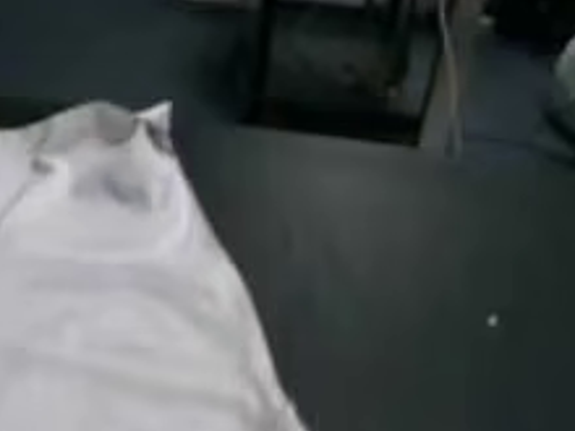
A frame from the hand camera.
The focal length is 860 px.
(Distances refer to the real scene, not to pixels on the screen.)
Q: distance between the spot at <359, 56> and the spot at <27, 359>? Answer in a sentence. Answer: The segment joining the spot at <359, 56> and the spot at <27, 359> has a length of 2.95 meters.
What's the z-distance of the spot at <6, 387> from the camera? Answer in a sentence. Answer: Along the camera's viewing axis, the spot at <6, 387> is 0.39 meters out.
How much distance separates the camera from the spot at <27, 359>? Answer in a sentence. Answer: Along the camera's viewing axis, the spot at <27, 359> is 0.41 meters out.
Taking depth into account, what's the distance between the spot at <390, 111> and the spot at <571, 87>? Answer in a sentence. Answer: The real-world distance between the spot at <390, 111> and the spot at <571, 87> is approximately 0.52 meters.
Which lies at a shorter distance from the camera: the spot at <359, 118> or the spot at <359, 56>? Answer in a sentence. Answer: For the spot at <359, 118> versus the spot at <359, 56>, closer to the camera is the spot at <359, 118>.
